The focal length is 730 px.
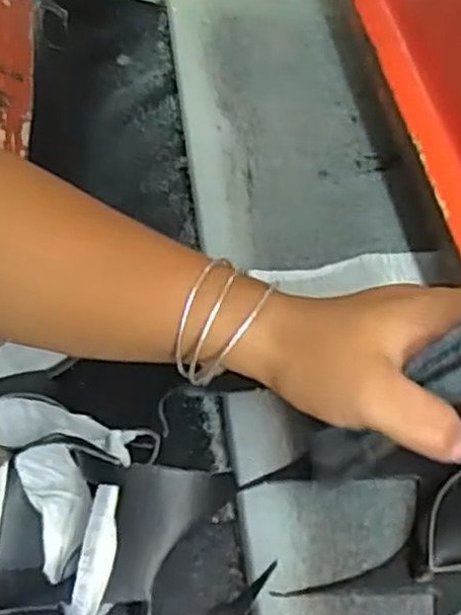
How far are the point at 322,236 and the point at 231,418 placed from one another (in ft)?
0.518

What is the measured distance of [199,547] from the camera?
0.461m

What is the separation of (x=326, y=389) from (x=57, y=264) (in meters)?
0.149

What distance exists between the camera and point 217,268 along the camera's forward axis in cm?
36.7

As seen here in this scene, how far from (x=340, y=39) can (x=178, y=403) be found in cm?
33.0

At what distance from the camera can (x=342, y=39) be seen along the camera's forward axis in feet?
1.969

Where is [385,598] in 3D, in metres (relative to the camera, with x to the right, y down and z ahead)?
(0.084, 0.159, 0.426)

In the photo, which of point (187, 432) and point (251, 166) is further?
point (251, 166)

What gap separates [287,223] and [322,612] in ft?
0.878

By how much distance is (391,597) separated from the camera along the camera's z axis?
0.427 m

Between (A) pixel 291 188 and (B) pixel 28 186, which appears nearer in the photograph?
(B) pixel 28 186

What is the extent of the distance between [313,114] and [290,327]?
0.327 m

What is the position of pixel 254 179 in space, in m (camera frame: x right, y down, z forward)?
(0.019, -0.100, 0.568)

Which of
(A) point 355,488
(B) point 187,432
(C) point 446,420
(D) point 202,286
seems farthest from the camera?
(B) point 187,432

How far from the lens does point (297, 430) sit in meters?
0.473

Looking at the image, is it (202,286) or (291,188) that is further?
(291,188)

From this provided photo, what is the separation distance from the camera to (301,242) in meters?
0.548

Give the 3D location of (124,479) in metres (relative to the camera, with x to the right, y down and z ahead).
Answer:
(-0.060, 0.096, 0.417)

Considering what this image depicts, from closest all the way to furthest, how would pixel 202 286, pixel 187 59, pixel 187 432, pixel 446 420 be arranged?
pixel 446 420, pixel 202 286, pixel 187 432, pixel 187 59

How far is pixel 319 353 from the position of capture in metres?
0.334

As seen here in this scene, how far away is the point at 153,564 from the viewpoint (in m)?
0.412

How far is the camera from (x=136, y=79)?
67.0 cm

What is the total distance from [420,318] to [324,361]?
0.046 metres
